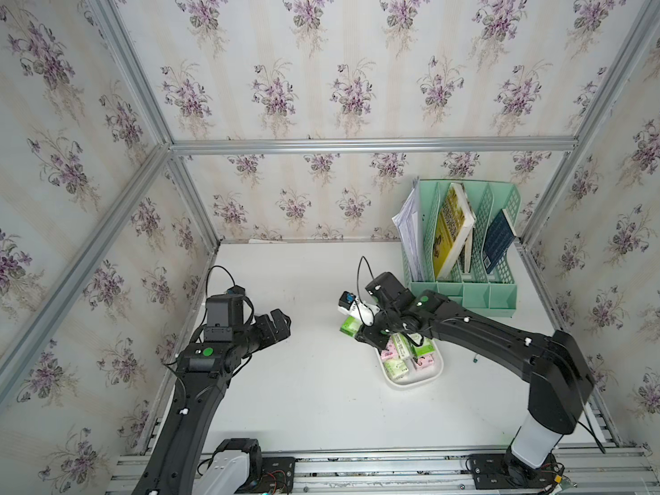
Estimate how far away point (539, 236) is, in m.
1.218
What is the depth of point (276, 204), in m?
1.153
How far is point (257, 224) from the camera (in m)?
1.210
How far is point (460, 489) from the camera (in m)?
0.734
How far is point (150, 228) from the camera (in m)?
0.911
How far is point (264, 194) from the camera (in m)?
1.120
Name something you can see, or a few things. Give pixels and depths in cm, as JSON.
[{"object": "green tissue pack", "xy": [395, 367], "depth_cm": 88.5}, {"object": "yellow book", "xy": [456, 219], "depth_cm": 96.1}, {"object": "white paper stack", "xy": [407, 219], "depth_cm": 87.9}, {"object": "mint green desk organizer", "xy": [471, 280], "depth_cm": 111.6}, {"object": "dark blue notebook", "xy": [500, 235], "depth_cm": 106.1}]
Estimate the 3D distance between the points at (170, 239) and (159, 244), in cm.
6.5
